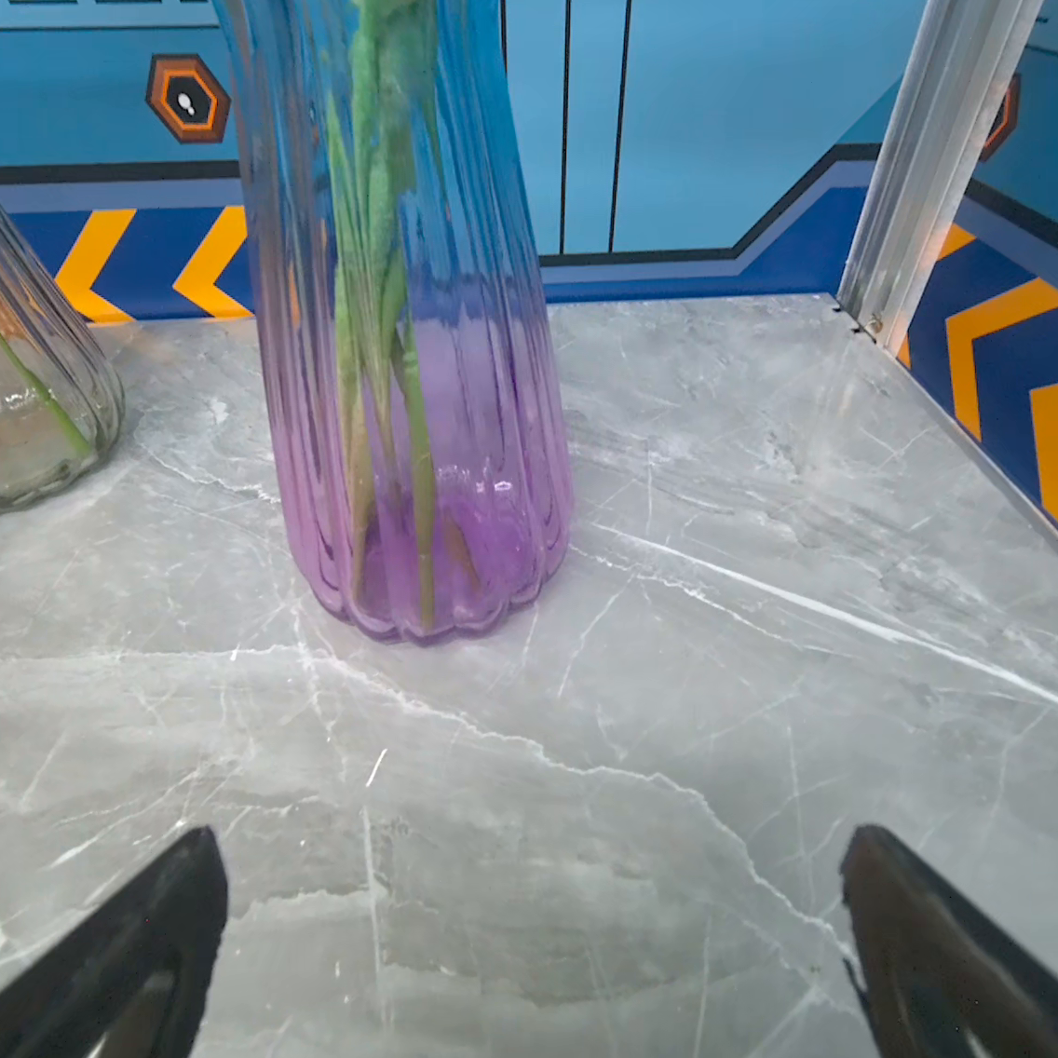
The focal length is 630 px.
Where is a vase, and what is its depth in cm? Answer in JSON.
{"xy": [401, 310], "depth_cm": 17.5}
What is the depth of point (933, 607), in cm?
25.0
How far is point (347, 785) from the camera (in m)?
0.20
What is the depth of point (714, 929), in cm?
17.1
